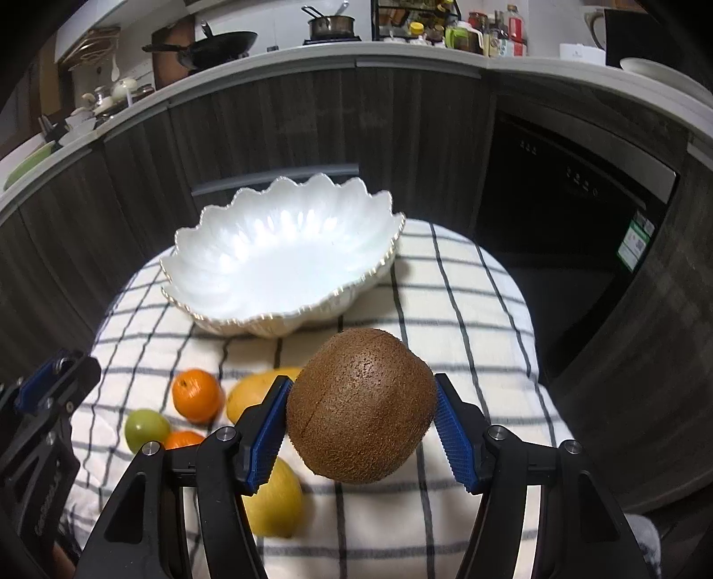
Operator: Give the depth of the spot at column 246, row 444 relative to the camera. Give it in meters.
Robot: 0.068 meters
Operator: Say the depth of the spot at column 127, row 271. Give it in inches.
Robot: 33.1 inches
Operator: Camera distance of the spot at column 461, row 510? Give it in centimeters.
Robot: 15.0 centimeters
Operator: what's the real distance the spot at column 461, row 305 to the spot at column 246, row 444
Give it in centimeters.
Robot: 26.8 centimeters
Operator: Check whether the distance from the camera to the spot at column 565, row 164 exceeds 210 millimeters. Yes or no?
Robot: yes
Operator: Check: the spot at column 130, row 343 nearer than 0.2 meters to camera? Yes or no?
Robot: no
